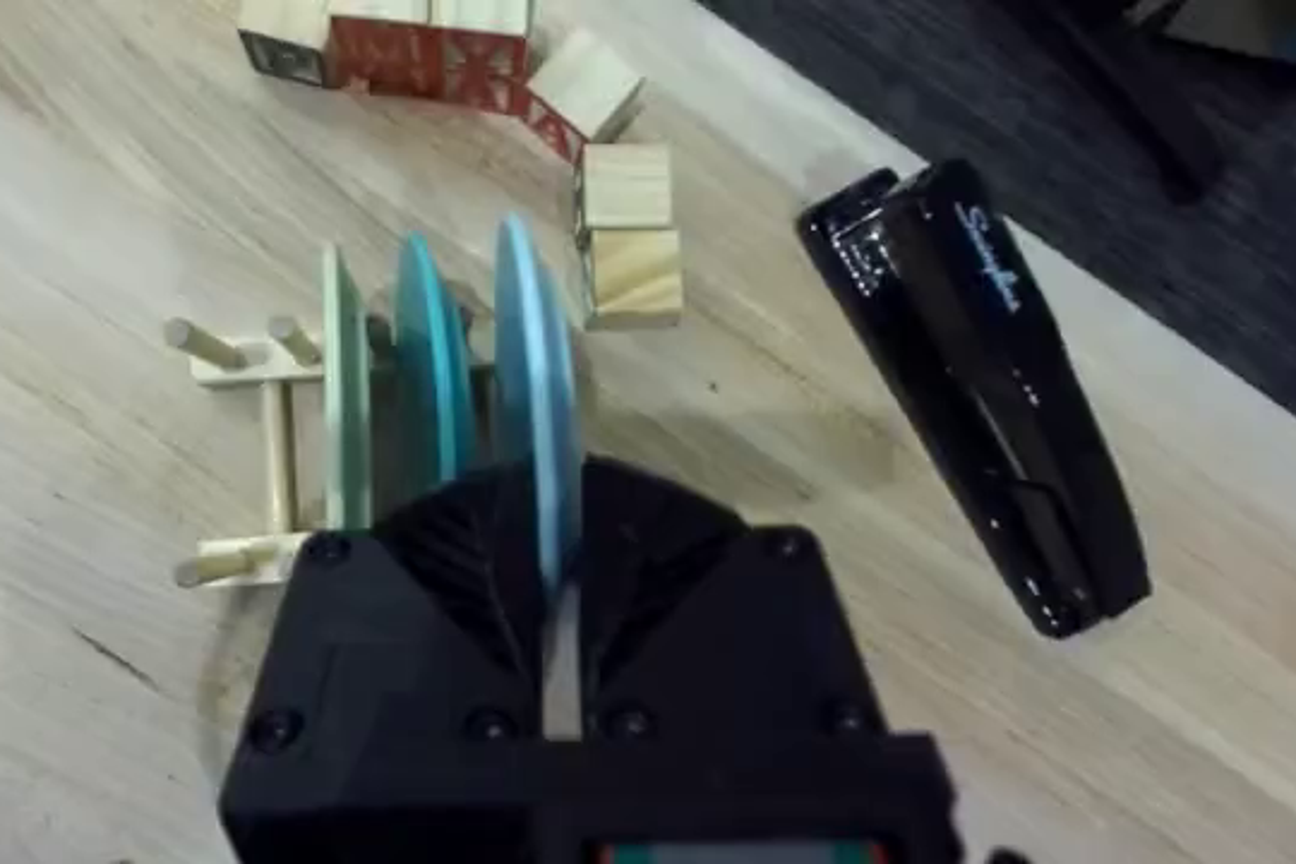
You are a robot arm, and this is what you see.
> Estimate the black stapler's real width, not how big it looks in the image.
6.1 cm
> What's the depth to the black stapler?
29.9 cm
> For the dish rack and the darker teal plate at x=428, y=349, whose distance to the camera is larger?
The dish rack
> The black stapler: how long?
17.4 cm
